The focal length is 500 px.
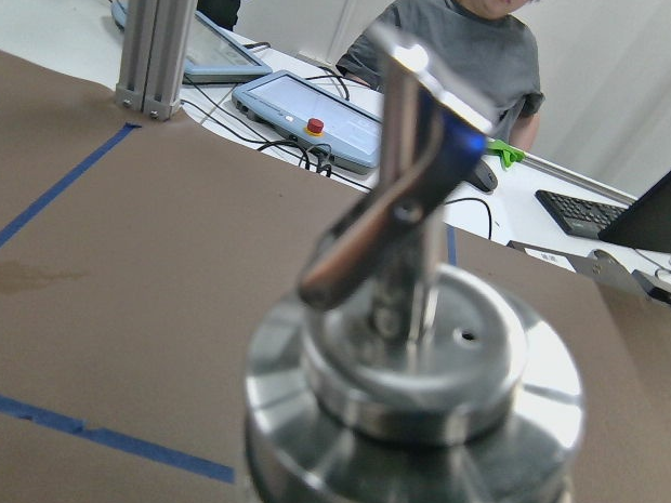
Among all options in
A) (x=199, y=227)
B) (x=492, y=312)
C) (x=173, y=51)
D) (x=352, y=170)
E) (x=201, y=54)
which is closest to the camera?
(x=492, y=312)

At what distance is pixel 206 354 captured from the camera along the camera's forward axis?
14.64 inches

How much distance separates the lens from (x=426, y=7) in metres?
1.32

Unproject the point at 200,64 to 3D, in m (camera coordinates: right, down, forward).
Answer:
(-0.252, -0.350, 0.932)

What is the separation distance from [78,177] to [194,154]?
5.28 inches

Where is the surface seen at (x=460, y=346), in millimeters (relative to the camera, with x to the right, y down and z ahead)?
(33, 25, 132)

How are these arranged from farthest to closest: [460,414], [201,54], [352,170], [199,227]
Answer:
[201,54] > [352,170] > [199,227] > [460,414]

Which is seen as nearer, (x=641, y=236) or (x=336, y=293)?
(x=336, y=293)

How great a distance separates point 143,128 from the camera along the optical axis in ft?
1.85

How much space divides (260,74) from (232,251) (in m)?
0.65

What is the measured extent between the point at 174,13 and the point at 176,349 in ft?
1.16

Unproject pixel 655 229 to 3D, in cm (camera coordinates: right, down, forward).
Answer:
(44.1, -3.0, 69.1)

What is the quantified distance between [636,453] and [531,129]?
1234mm

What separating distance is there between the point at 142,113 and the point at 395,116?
53.7cm

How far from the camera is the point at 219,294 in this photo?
1.381 feet

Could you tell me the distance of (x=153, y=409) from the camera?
1.069 feet

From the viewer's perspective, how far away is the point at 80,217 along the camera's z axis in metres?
0.43

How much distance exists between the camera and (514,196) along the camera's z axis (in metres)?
1.05

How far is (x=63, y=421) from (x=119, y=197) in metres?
0.23

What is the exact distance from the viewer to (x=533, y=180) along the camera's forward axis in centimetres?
115.8

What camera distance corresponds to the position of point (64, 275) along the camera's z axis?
381 mm
